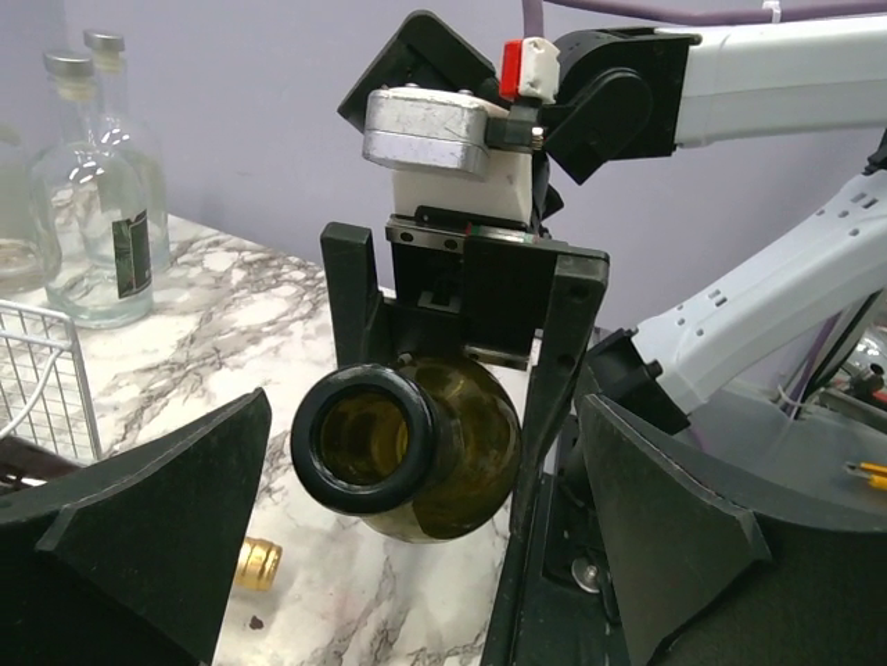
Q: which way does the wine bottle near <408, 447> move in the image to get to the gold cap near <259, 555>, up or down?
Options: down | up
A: down
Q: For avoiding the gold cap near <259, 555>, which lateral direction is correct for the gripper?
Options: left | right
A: right
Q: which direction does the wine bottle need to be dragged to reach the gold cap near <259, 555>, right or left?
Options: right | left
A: left
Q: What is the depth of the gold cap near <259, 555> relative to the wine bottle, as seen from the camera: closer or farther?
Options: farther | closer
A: farther
